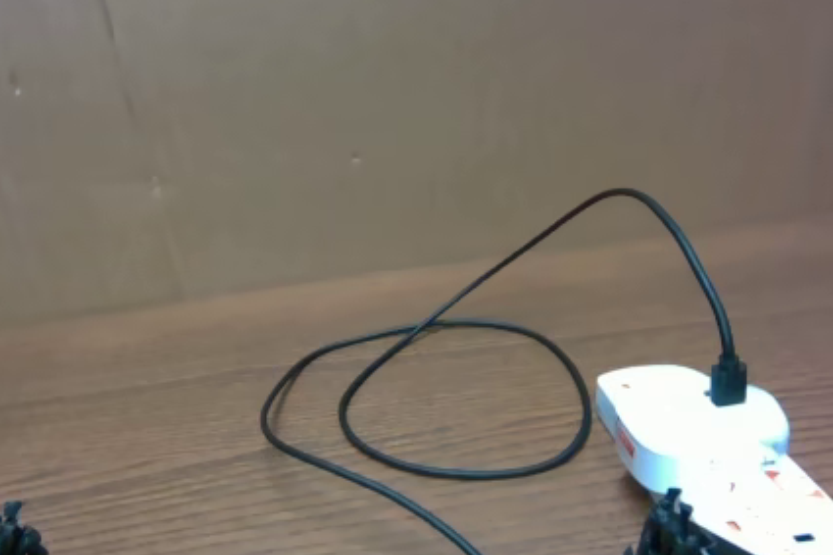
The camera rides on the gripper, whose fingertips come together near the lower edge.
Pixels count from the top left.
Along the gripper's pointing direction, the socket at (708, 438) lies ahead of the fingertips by 16.2 cm.
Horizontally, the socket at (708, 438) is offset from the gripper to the right.
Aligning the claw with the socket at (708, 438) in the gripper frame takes 16.9 cm to the right and 10.0 cm down.
